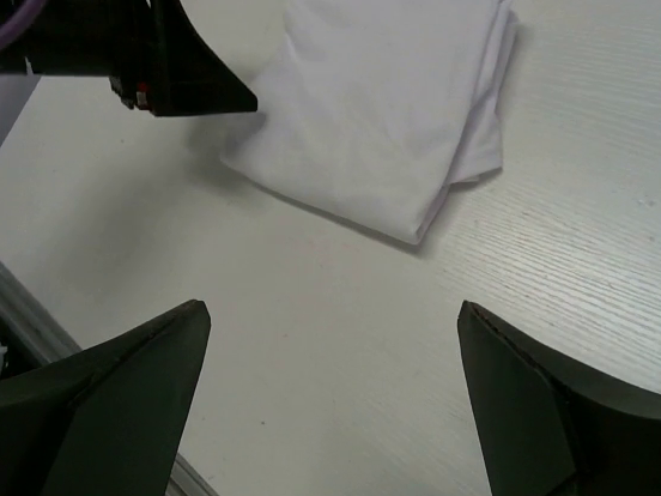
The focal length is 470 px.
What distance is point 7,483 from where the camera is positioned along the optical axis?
0.065 metres

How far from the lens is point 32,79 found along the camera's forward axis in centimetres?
71.0

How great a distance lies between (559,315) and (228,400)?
10.39 inches

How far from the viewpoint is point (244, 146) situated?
456mm

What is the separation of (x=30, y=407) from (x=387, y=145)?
326mm

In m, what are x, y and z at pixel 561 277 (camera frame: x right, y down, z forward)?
(0.148, 0.019, 0.293)

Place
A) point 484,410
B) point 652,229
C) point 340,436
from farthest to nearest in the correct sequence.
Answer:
1. point 340,436
2. point 652,229
3. point 484,410

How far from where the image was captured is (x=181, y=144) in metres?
0.510

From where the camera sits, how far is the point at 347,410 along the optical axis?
33.6cm

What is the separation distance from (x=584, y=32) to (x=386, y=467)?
33.9 cm

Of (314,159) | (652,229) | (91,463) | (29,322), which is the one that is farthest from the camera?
(29,322)

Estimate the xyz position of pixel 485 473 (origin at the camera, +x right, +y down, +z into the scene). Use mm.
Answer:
(96, 140, 281)

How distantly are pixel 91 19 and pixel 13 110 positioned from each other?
0.482m

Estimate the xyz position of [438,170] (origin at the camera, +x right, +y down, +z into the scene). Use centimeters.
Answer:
(7.8, -5.5, 33.5)

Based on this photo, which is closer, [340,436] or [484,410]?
[484,410]

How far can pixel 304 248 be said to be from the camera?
0.395 m

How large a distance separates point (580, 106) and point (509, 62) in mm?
67

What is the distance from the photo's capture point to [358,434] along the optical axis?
0.326 metres

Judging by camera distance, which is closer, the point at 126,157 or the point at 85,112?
the point at 126,157

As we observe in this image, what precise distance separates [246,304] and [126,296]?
0.156 m

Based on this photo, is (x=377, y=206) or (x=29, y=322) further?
(x=29, y=322)

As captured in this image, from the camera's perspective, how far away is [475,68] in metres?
0.339

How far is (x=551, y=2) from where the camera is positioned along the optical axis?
353 mm
